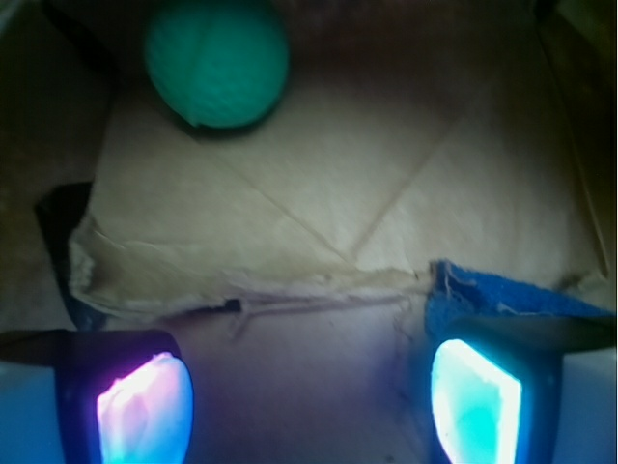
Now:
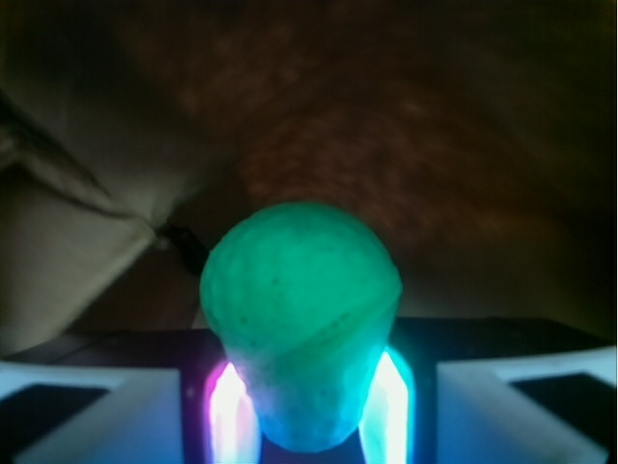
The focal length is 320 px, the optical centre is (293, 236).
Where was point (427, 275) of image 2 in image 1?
[333, 56]
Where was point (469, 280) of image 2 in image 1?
[372, 56]
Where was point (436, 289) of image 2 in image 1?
[342, 67]
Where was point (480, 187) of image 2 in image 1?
out of view
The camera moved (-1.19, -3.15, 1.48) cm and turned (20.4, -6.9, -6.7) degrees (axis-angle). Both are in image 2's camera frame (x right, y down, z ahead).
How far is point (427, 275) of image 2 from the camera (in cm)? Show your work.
Match in image 1: (333, 56)
Lens distortion: small
With the camera's turn undone = (333, 56) rotated by (-20.4, 6.9, 6.7) degrees = (379, 190)
Shift in y = 190 − 275 = -85 px
Pixels from centre = 190 − 236 = -46 px
Depth = (focal length × move down − pixels from centre × move ahead) / shift = (320 × (-3.15) − (-46) × 1.48) / (-85) = (-1008 − (-68.08)) / (-85) = -939.92 / (-85) = 11.1 cm
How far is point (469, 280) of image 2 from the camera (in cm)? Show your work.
Match in image 1: (372, 56)
Lens distortion: small
With the camera's turn undone = (372, 56) rotated by (-20.4, 6.9, 6.7) degrees = (415, 193)
Shift in y = 193 − 280 = -87 px
Pixels from centre = 193 − 236 = -43 px
Depth = (focal length × move down − pixels from centre × move ahead) / shift = (320 × (-3.15) − (-43) × 1.48) / (-87) = (-1008 − (-63.64)) / (-87) = -944.36 / (-87) = 10.9 cm
